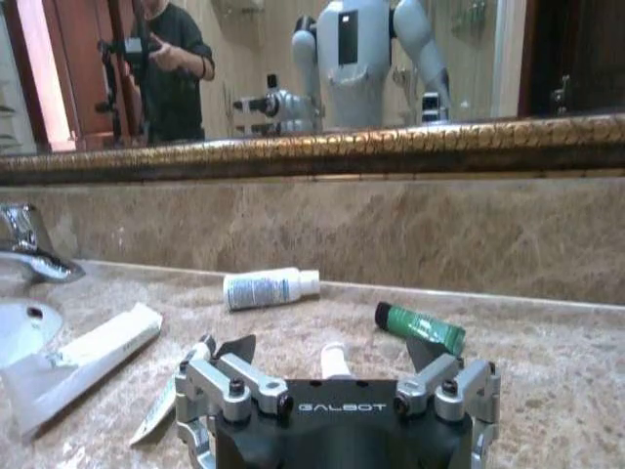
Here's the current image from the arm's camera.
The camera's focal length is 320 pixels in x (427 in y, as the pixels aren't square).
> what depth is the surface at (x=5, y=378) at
Roughly 28.3cm.
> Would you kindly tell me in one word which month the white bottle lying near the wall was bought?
Unknown
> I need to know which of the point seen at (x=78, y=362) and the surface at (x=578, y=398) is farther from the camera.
The point seen at (x=78, y=362) is farther.
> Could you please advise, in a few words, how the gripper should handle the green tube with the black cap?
Grip gently, avoid squeezing.
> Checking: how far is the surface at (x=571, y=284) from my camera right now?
About 40.5cm.
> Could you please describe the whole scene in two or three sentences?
A black and silver gripper reaches over a brown, marble-look counter beside a sink with a chrome faucet. Several toiletry-like items lie on the counter, including a white bottle and a green tube. A large framed mirror above reflects a pale robot and a person in dark clothing.
